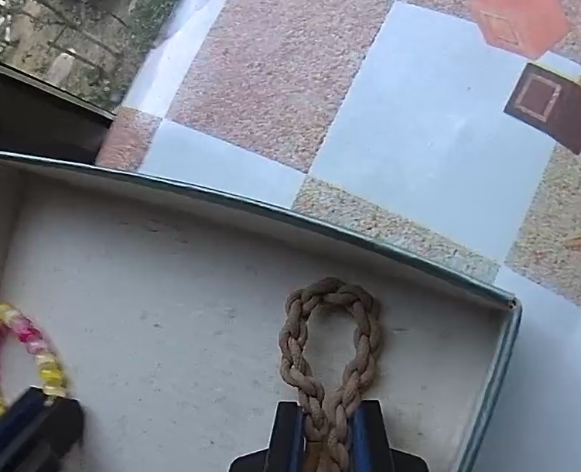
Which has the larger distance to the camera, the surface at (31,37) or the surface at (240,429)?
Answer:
the surface at (31,37)
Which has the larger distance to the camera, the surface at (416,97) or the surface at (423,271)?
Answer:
the surface at (416,97)
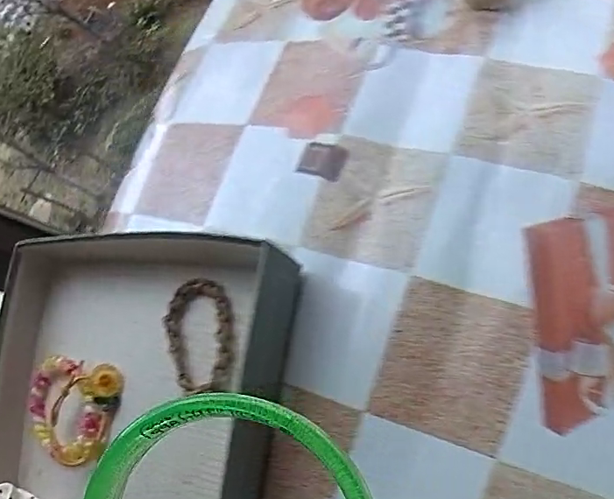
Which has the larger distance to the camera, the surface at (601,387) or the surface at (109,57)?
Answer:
the surface at (109,57)
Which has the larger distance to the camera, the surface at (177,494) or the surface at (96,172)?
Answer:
the surface at (96,172)
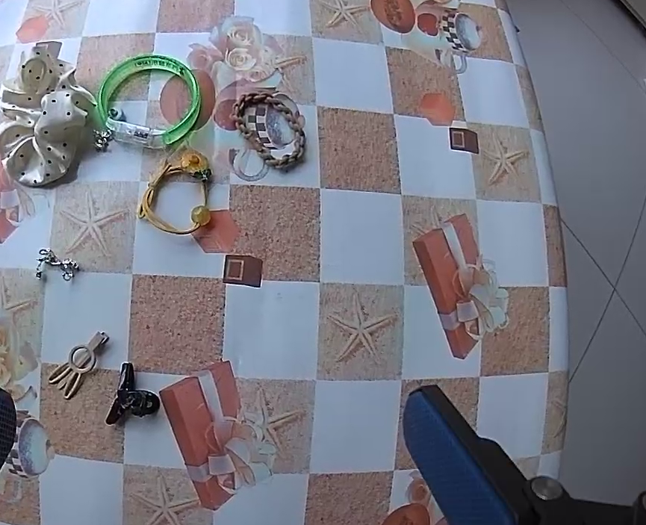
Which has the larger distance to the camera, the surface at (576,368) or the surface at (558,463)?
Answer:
the surface at (576,368)
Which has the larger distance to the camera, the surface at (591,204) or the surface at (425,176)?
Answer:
the surface at (591,204)
